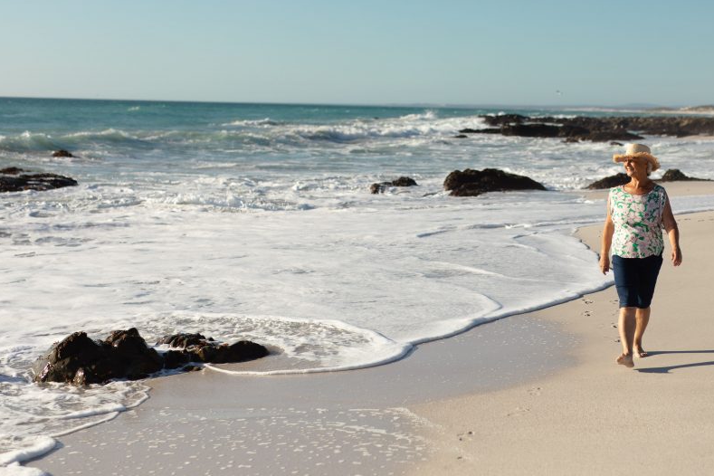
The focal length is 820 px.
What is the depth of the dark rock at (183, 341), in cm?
562.5
